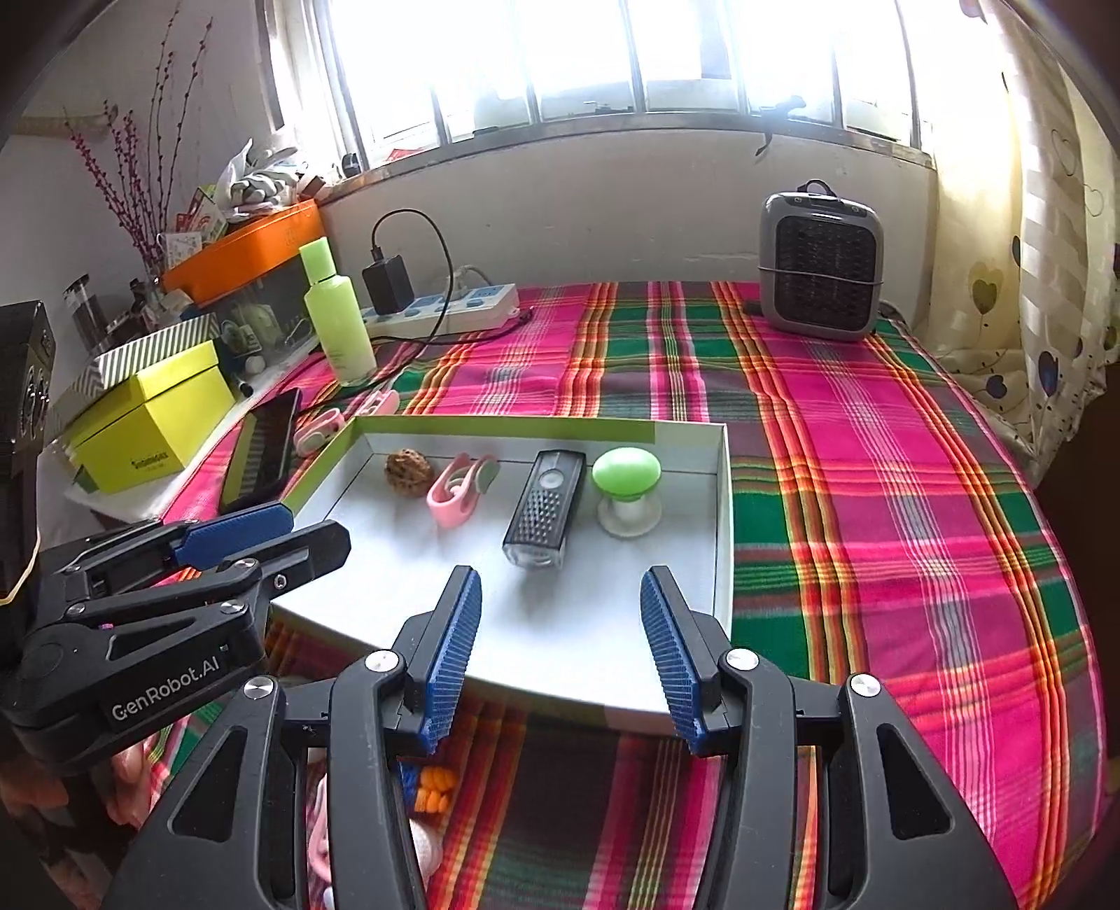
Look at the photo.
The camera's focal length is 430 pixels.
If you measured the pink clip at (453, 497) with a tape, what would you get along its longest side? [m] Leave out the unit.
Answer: 0.045
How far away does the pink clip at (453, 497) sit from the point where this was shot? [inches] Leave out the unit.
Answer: 9.1
